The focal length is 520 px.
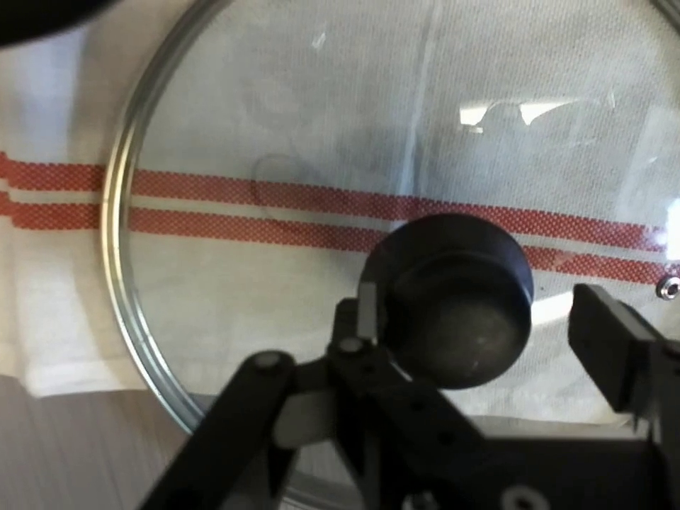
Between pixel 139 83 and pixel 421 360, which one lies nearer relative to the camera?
pixel 421 360

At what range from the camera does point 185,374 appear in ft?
0.728

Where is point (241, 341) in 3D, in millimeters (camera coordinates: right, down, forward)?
(-40, 35, 216)

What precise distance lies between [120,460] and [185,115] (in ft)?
0.509

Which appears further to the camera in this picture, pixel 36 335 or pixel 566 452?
pixel 36 335

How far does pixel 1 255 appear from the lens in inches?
8.15

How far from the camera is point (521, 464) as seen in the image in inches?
3.14

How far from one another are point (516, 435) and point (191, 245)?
16.2 centimetres

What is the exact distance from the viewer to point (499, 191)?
0.635ft

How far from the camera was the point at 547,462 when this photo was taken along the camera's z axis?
0.284 ft

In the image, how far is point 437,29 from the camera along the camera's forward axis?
17.7 cm

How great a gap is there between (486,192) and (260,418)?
0.130m

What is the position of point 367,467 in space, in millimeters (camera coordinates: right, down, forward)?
(6, 45, 110)

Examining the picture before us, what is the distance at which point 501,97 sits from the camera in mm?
183

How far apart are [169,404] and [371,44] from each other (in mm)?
163

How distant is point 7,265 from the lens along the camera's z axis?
0.208 meters

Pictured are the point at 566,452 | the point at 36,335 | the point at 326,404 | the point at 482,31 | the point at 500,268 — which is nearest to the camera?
the point at 566,452

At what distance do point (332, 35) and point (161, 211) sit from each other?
9.0 cm

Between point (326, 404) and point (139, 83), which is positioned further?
point (139, 83)

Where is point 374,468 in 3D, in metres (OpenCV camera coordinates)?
(0.007, 0.044, 0.106)

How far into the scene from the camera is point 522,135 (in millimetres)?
187

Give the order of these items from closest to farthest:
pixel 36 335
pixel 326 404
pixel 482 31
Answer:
1. pixel 326 404
2. pixel 482 31
3. pixel 36 335

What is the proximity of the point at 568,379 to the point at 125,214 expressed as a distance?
192mm
